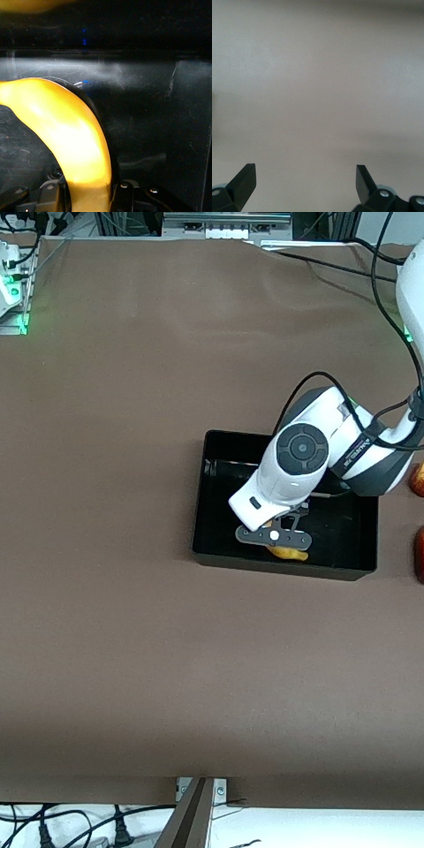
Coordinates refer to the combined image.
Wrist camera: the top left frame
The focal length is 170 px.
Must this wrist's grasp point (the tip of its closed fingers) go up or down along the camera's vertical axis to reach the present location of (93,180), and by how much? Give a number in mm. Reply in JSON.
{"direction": "up", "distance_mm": 18}

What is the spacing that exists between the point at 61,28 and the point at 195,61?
114 millimetres

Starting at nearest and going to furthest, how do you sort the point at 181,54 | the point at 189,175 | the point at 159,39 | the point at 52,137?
the point at 52,137, the point at 159,39, the point at 181,54, the point at 189,175

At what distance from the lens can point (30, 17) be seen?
90 millimetres

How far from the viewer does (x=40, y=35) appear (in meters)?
0.113

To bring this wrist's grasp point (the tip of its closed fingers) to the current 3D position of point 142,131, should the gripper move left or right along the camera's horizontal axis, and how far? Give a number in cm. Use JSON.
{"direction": "right", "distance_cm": 4.5}

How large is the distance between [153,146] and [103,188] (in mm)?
71

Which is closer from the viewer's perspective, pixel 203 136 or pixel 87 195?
pixel 87 195

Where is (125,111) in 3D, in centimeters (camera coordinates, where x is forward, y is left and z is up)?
(15.2, -1.8, -0.5)

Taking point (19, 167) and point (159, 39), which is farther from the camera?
point (19, 167)

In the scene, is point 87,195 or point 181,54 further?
point 181,54

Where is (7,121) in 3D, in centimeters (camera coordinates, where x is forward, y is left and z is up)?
(14.5, 8.4, -1.3)

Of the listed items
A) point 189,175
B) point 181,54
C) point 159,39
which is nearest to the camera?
point 159,39

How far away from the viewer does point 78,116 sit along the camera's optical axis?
9.8 cm

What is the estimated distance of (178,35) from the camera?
0.387ft

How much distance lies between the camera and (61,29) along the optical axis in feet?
0.345

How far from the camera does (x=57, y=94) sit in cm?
9.9

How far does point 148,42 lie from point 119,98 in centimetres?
5.0

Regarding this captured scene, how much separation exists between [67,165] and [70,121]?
2.7 cm

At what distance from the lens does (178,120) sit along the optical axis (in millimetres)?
158

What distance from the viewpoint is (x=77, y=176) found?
0.341 feet

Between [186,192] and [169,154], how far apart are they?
0.161 feet

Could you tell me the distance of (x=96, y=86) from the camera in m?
0.146

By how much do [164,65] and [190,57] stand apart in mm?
24

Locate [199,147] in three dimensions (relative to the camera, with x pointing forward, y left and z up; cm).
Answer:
(16.6, -9.2, -4.1)

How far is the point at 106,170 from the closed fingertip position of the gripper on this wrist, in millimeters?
58

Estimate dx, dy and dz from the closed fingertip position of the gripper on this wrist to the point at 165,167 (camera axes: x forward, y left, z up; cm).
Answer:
(0.4, -7.0, 0.4)
